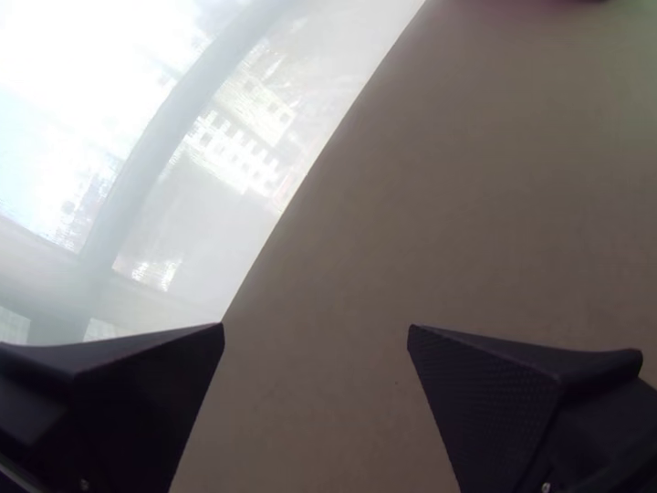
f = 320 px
Q: Estimate the distance between the camera and the spot at (224, 249). Answer in cm. Round it.
A: 52 cm.
Q: Which is nearer to us in this shot, the spot at (495, 65) or the building seen at (242, 152)?
A: The spot at (495, 65).
Q: Looking at this photo, is the spot at (439, 223) or the spot at (451, 107) farther from where the picture was taken?
A: The spot at (451, 107).
Q: Does the spot at (178, 414) or the spot at (312, 484) sit farther from the camera?
A: The spot at (312, 484).
Q: Work out how far the spot at (566, 121) is from the camera's viewpoint. Answer in cm. Round it.
A: 23 cm.
